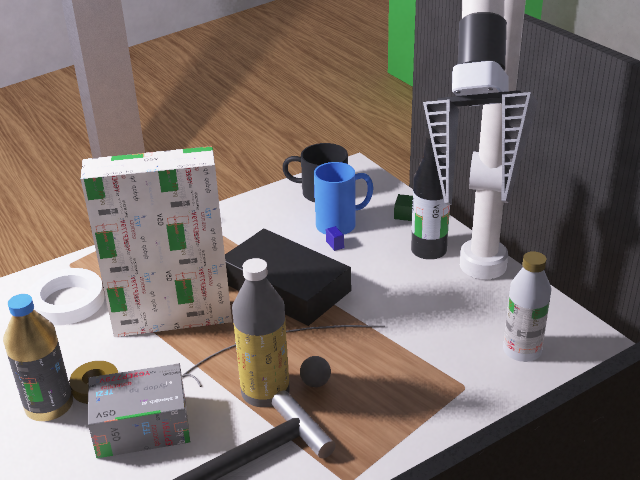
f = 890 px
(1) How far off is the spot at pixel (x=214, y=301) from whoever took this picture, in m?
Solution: 1.31
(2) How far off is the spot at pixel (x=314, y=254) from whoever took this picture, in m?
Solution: 1.40
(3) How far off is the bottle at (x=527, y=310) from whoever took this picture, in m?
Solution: 1.20
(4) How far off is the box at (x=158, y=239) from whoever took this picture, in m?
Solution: 1.24
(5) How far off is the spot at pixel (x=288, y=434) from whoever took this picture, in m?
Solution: 1.13
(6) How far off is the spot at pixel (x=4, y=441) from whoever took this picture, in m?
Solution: 1.16
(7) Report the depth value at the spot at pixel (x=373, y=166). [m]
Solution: 1.71
